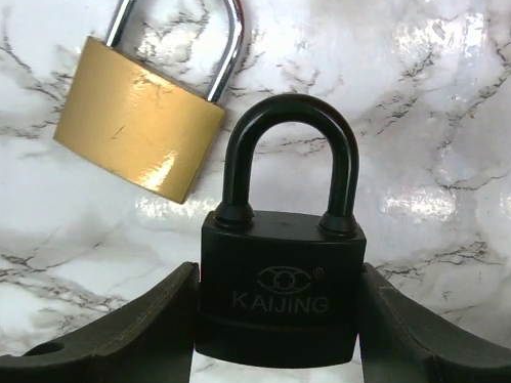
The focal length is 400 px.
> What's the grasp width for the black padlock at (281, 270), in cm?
5.1
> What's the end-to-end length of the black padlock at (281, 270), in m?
0.087
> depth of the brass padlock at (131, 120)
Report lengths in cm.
17.7
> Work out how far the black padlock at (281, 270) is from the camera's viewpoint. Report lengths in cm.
12.3
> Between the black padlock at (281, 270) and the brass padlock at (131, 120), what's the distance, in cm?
10.5
